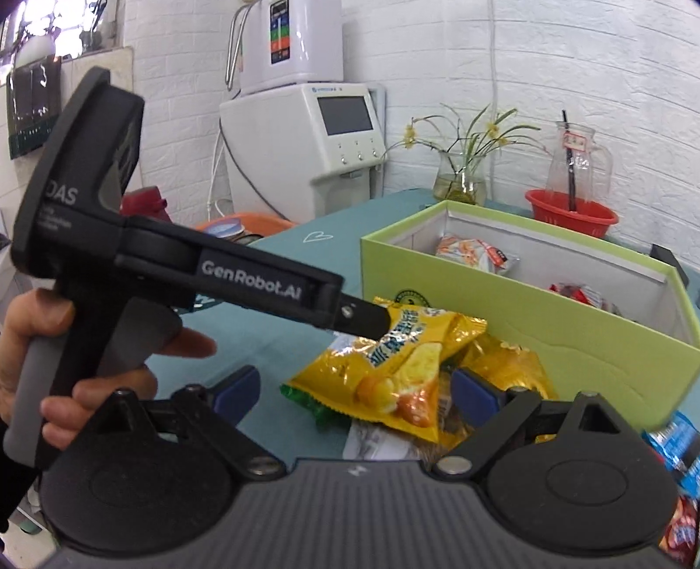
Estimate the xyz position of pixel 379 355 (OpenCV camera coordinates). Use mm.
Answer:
(11, 37, 186)

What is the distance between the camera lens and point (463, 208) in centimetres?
35.8

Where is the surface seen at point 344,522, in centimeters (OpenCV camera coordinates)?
(-0.2, 3.6, 4.1)

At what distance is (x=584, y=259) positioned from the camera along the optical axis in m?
0.281

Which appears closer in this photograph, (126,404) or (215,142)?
(126,404)

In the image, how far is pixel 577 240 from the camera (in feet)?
0.923

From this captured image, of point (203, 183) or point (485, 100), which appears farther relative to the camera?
point (203, 183)

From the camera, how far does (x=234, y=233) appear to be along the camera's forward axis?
73.8 cm

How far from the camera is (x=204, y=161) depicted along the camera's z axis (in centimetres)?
92.3

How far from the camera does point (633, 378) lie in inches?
6.06

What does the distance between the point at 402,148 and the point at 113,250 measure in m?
0.801

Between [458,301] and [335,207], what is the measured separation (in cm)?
62.2

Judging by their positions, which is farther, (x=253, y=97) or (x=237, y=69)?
(x=237, y=69)

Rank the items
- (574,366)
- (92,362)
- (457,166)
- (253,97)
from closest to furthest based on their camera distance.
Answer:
(92,362) → (574,366) → (457,166) → (253,97)

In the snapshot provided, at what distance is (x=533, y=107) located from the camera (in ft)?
1.728

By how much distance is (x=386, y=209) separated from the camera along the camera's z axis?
630mm

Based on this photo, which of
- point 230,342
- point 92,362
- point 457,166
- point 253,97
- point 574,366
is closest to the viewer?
point 92,362

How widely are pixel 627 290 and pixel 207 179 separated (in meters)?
1.119

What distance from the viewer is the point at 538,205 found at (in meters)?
0.474

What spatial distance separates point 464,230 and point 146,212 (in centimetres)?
52.3

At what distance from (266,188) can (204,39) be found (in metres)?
0.600

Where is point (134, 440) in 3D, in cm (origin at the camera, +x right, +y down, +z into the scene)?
(-5.0, 3.3, 5.3)

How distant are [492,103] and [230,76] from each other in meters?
0.602
